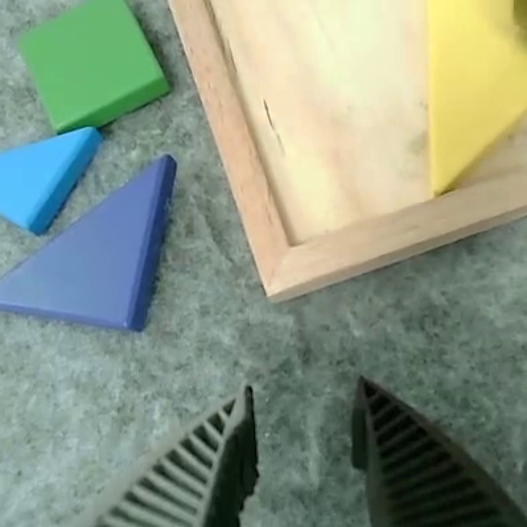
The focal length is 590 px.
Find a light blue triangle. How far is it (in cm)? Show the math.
Location: (28, 180)
Endpoints: (16, 147), (41, 232)
Span in the image = sqrt((41 - 16)**2 + (232 - 147)**2) = 89 px
Real span ~ 2.4 cm
Distance from the camera = focal length * real span / span in the image = 590 * 2.4 / 89 = 15.9 cm
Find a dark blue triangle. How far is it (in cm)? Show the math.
Location: (93, 258)
Endpoints: (70, 225), (144, 323)
Span in the image = sqrt((144 - 70)**2 + (323 - 225)**2) = 123 px
Real span ~ 3.2 cm
Distance from the camera = focal length * real span / span in the image = 590 * 3.2 / 123 = 15.3 cm
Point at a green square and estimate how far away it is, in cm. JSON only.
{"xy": [90, 61], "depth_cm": 15.9}
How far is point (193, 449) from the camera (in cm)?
10.5
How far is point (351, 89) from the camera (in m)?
0.153
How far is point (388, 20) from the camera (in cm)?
15.5
